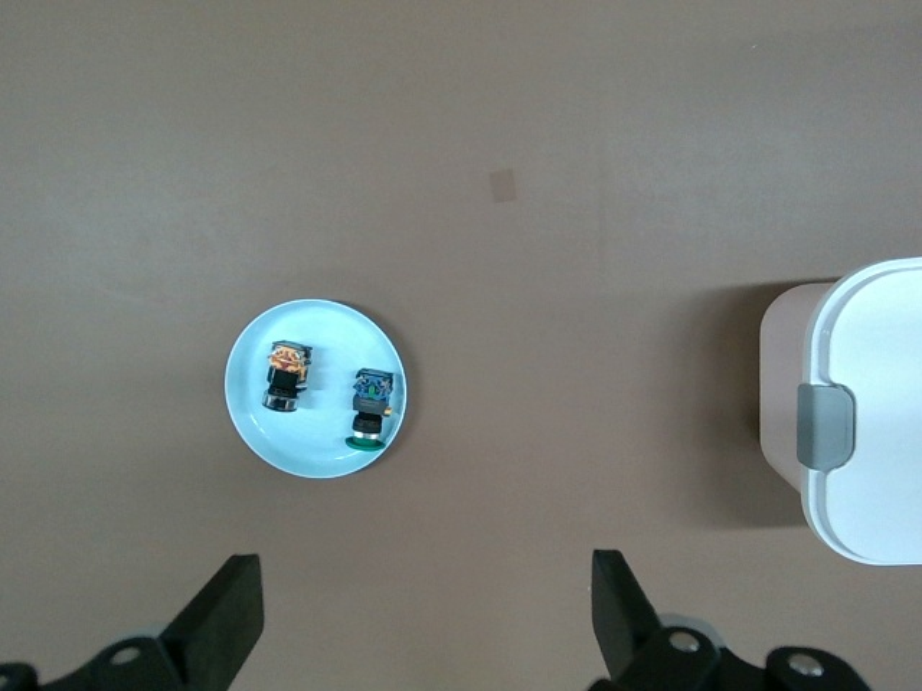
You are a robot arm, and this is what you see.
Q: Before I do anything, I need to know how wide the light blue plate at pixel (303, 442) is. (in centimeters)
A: 18.2 cm
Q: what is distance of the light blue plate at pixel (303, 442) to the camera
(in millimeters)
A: 579 mm
